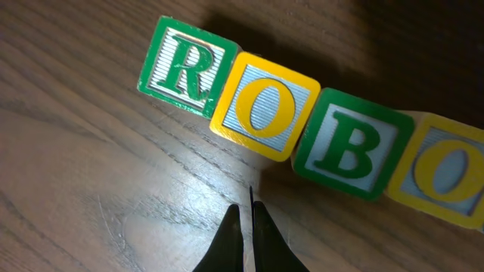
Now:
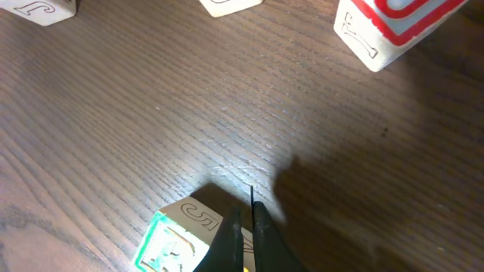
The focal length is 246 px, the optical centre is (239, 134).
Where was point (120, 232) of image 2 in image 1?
[112, 97]
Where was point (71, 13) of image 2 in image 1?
out of view
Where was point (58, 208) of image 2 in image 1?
[29, 83]
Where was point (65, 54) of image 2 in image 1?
out of view
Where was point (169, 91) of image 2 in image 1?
out of view
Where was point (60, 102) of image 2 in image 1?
out of view
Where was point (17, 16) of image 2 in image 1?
out of view
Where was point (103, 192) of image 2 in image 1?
[85, 53]
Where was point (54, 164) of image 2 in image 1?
[13, 29]
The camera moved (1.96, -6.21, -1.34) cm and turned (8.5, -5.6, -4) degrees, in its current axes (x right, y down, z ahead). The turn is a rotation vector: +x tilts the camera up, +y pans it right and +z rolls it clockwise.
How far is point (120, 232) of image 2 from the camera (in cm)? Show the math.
Match in image 1: (112, 97)
Lens distortion: small
Corrected for the turn = (112, 97) rotated by (-8.5, 5.6, 4) degrees = (144, 127)
Shift in y = 127 - 232 = -105 px
Pixels from centre = 127 - 134 = -7 px
Depth = (focal length * move down - pixels from centre * move ahead) / shift = (246 * (-6.21) - (-7) * (-1.34)) / (-105) = (-1527.66 - 9.38) / (-105) = -1537.04 / (-105) = 14.6 cm
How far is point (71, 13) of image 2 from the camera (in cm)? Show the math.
Match in image 1: out of view, so can't triangulate
Depth ≈ 15.6 cm
